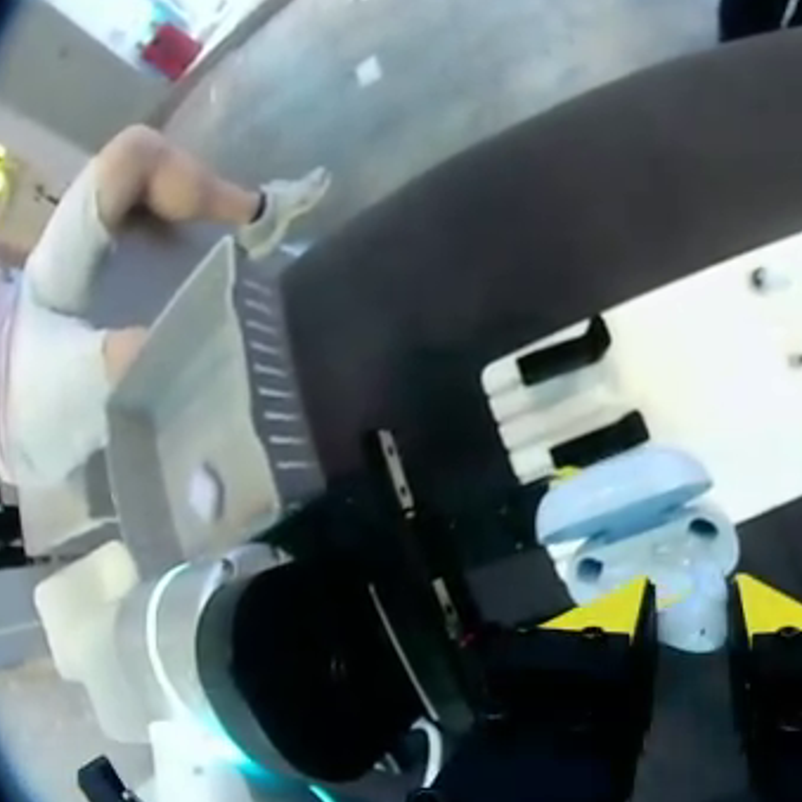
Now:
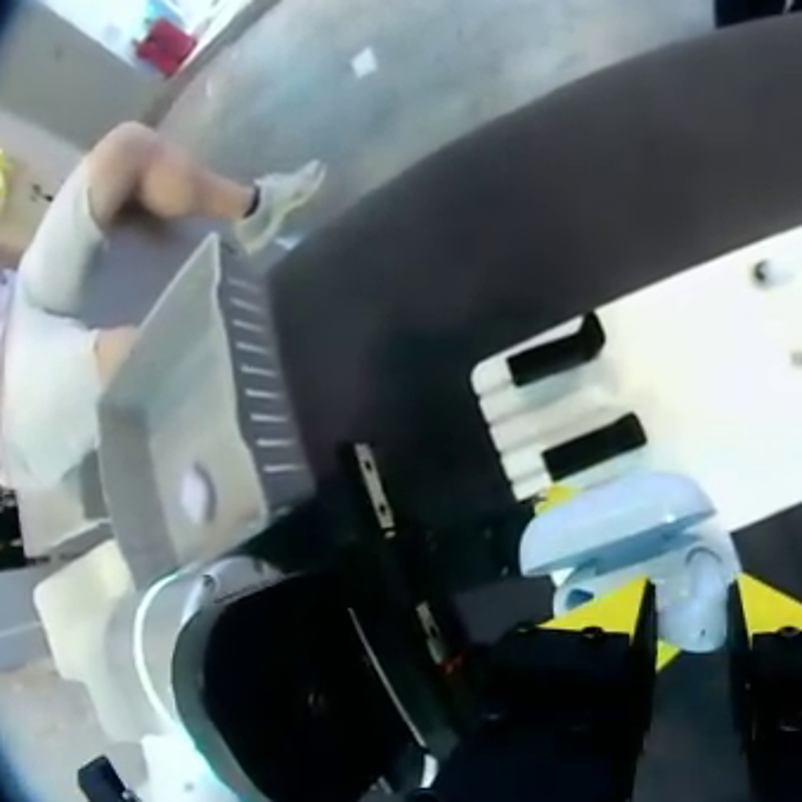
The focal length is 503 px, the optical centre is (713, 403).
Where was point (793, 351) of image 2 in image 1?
[789, 353]
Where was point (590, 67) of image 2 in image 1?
[593, 79]
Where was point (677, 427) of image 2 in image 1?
[678, 426]
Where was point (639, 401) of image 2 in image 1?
[642, 400]
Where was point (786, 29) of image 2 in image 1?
[786, 43]
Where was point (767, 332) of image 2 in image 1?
[764, 336]
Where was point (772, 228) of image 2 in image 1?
[768, 236]
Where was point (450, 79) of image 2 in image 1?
[455, 89]
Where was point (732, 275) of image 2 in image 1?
[730, 281]
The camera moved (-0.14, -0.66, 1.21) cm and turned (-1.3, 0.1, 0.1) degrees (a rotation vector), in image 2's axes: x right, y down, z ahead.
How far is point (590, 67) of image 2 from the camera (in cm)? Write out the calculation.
In image 1: (593, 79)
Lens distortion: too large to triangulate
Estimated depth ≈ 107.6 cm
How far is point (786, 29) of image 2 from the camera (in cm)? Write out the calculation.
In image 1: (786, 43)
Lens distortion: too large to triangulate
Estimated depth ≈ 31.9 cm
